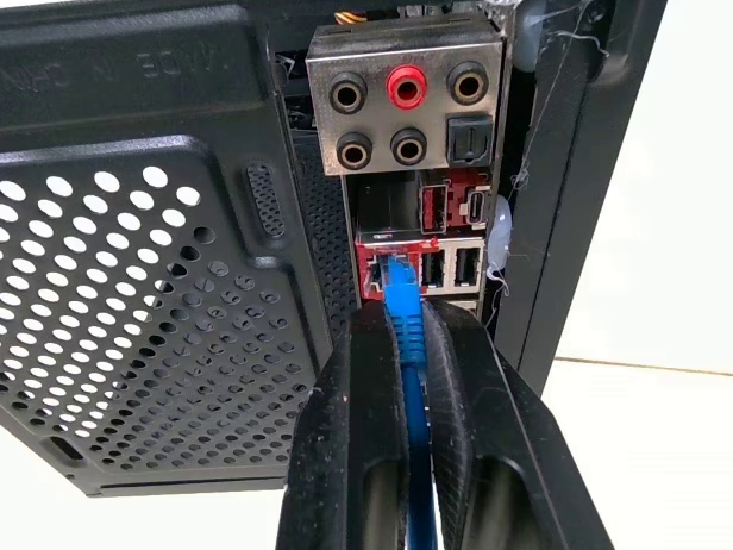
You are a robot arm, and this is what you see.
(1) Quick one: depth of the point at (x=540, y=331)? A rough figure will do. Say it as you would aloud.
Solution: five inches
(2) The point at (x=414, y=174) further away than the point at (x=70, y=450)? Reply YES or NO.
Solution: NO
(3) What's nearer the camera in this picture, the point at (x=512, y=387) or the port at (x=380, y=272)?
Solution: the point at (x=512, y=387)
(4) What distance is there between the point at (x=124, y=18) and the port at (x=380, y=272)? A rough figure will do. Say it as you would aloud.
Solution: three inches
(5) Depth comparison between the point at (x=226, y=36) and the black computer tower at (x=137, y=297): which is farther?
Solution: the black computer tower at (x=137, y=297)
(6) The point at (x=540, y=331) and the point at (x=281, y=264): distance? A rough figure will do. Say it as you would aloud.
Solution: three inches
